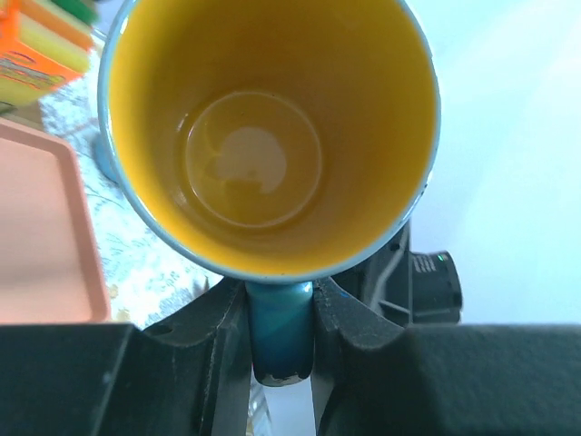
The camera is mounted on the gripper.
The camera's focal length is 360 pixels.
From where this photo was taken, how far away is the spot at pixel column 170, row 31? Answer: around 9.4 centimetres
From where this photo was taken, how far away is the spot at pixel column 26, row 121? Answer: around 39.8 centimetres
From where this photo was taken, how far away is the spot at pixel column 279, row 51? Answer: around 11.8 centimetres
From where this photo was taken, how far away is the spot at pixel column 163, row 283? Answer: around 58.8 centimetres
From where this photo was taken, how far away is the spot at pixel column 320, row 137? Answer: around 13.7 centimetres
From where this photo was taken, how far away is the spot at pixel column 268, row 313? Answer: around 10.2 centimetres
